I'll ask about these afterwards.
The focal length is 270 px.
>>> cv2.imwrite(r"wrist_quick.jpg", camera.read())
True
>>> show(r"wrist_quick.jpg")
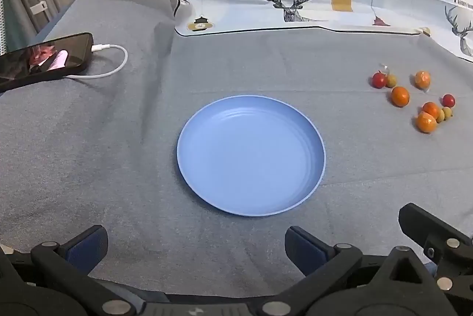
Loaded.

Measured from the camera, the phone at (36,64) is 273 millimeters away.
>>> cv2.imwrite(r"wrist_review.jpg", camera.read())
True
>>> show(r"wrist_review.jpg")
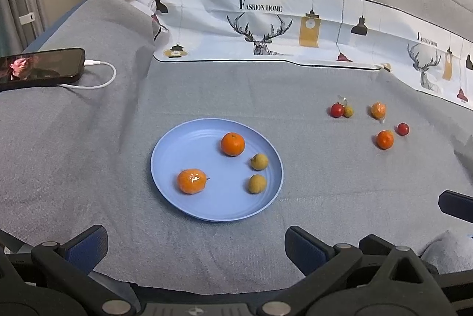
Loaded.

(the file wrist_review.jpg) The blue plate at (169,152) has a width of 200 millimeters.
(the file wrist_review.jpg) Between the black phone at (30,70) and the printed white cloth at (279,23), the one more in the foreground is the black phone.
